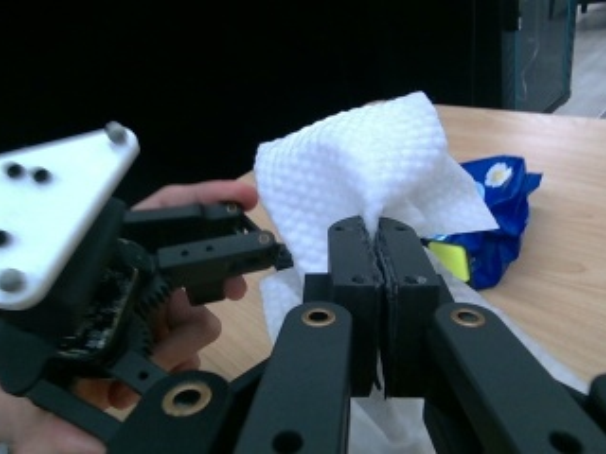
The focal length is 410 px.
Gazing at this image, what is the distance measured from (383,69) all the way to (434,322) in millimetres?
1539

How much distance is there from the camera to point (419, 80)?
1.410 m

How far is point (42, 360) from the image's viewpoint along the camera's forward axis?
0.139m

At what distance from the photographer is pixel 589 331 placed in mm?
235

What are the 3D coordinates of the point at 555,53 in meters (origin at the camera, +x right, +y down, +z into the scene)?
(1.034, -0.710, 1.597)

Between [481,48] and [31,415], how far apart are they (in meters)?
1.445

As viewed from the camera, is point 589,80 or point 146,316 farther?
point 589,80

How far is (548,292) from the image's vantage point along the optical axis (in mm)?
267

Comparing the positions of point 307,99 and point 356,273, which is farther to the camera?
point 307,99

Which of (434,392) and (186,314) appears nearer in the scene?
(434,392)

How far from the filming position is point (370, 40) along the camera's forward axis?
1.433 meters

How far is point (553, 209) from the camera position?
0.333 m

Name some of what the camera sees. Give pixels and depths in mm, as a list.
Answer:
- white wipe [370,174]: 98 mm

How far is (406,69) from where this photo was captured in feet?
4.644

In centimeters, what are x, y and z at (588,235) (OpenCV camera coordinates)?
(21.8, 0.6, 29.7)

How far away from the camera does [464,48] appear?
126.5 cm

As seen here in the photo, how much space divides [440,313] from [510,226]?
0.228 metres

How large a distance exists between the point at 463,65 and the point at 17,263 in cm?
143.6
